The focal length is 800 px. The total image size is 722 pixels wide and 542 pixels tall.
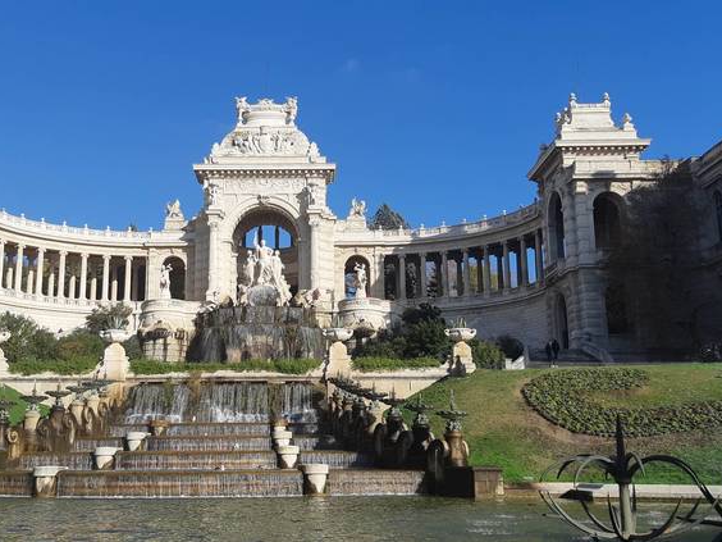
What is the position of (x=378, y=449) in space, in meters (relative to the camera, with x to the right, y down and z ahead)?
(0.49, 5.19, 23.46)

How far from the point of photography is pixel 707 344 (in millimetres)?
51980

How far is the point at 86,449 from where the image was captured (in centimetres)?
2574

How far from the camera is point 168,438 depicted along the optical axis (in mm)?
25216

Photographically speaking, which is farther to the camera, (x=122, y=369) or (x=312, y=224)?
(x=312, y=224)

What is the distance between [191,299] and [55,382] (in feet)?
119

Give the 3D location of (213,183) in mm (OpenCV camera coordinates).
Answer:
(-13583, -8006, 72540)

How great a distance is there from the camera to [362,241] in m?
77.9

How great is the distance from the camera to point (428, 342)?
49640 mm

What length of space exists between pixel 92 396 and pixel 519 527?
70.3 ft

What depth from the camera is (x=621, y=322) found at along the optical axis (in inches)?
2185

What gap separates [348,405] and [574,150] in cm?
3543

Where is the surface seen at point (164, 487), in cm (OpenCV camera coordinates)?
(-456, 503, 1823)

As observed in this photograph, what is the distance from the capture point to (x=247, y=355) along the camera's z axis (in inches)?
1859

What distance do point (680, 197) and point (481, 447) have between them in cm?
3864

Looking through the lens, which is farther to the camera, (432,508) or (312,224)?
(312,224)

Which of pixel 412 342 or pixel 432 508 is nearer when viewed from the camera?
pixel 432 508

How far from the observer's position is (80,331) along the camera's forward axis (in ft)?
209

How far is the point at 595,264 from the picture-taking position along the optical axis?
179ft

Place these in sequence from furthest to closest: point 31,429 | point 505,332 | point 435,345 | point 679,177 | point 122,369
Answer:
point 505,332
point 679,177
point 435,345
point 122,369
point 31,429

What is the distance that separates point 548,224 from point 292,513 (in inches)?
2019

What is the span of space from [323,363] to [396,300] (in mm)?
35324

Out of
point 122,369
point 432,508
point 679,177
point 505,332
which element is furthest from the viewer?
point 505,332
